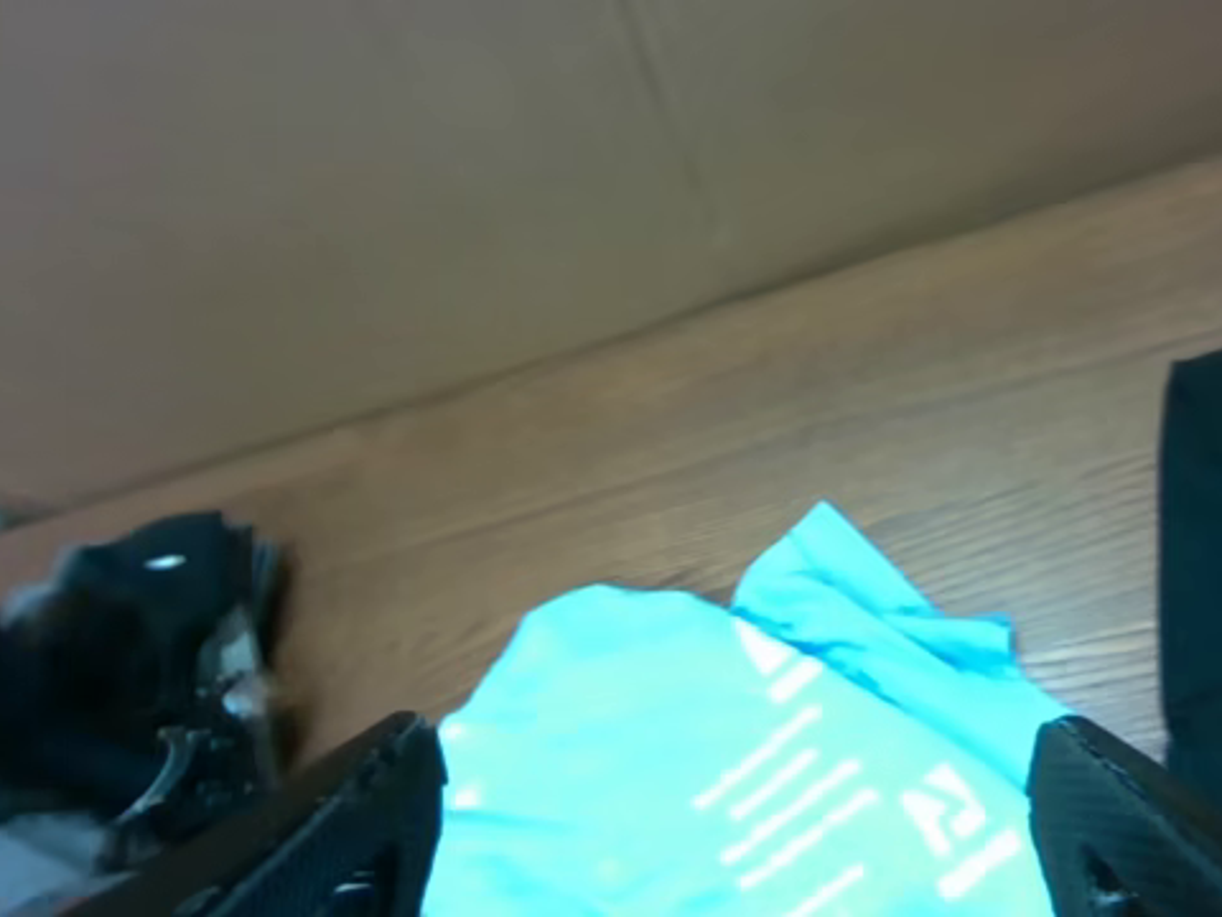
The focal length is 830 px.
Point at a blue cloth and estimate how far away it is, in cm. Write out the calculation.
Pixel: (754, 760)
Endpoints: (462, 710), (1062, 710)
Span in the image = 1062 − 462 = 600 px
Actual span ≈ 44.0 cm
Depth = focal length × actual span / span in the image = 830 × 44.0 / 600 = 60.9 cm
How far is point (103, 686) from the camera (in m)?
0.518
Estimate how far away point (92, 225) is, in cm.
57.9
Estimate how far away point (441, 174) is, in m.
0.591
